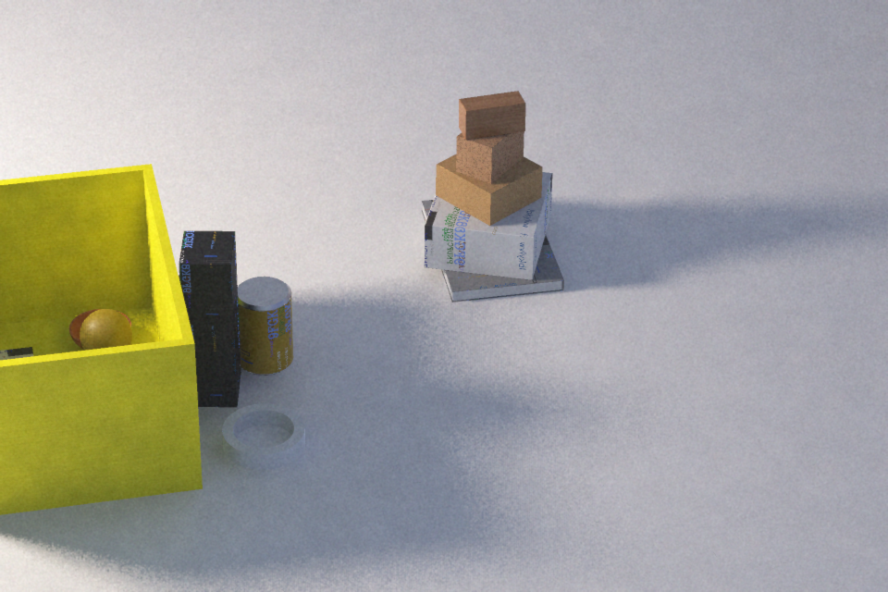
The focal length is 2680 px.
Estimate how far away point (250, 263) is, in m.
3.667
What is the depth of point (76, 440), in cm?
318.8
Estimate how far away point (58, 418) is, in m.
3.164
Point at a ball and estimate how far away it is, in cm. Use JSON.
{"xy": [105, 330], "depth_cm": 339.7}
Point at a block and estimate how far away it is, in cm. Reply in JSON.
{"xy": [492, 115], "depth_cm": 355.0}
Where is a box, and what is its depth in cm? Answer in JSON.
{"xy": [488, 155], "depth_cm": 355.5}
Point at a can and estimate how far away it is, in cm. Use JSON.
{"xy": [265, 326], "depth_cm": 340.9}
